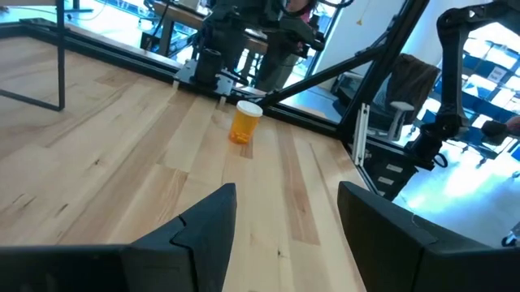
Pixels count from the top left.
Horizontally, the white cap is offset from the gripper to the left.
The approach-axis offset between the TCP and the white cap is 13.7in.
